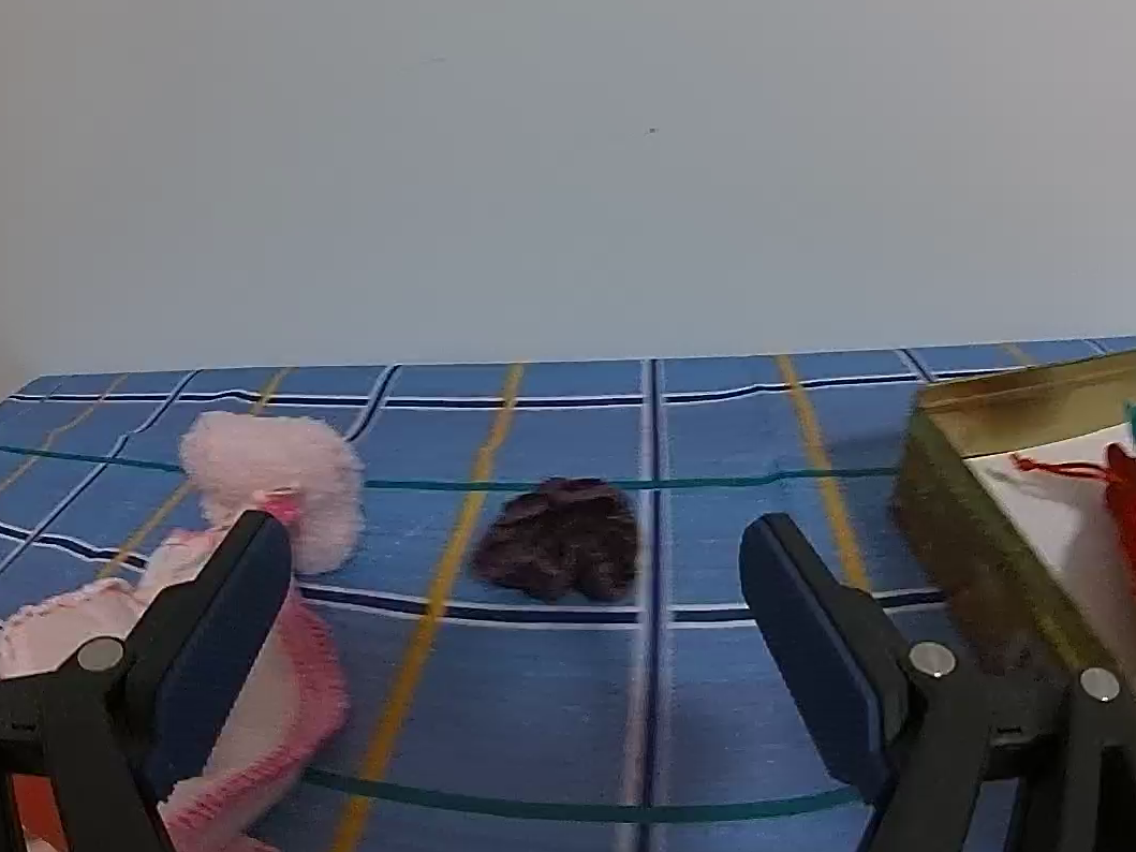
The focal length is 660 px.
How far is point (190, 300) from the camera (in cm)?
42.1
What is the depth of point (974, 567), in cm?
16.5
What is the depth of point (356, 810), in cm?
14.5
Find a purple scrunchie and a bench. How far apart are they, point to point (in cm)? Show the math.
Purple scrunchie: at (557, 552), depth ≈ 22.7 cm
Bench: at (721, 417), depth ≈ 31.7 cm
Offset in the image plane ≈ 9.5 cm
Depth offset = 31.7 − 22.7 = 9.0 cm
Straight-line distance = √(offset in the image plane² + depth offset²) = √(9.5² + 9.0²) = 13.1 cm
